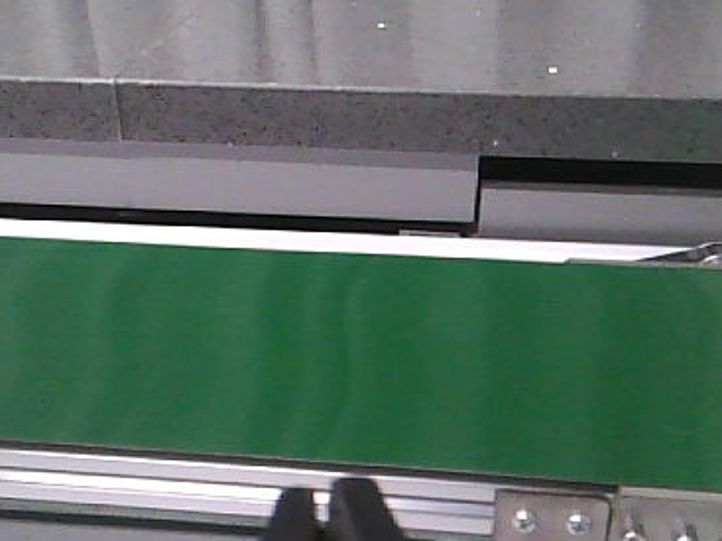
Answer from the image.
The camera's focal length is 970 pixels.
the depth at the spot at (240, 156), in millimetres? 609 mm or so.
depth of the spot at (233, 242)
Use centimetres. Depth: 61.4 cm.
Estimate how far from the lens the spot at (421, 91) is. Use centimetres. Depth: 57.2 cm.
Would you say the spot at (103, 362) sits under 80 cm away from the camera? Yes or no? Yes.
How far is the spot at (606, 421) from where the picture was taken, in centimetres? Around 32.3 cm.
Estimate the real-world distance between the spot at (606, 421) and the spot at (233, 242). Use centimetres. Somewhere around 34.0 cm.
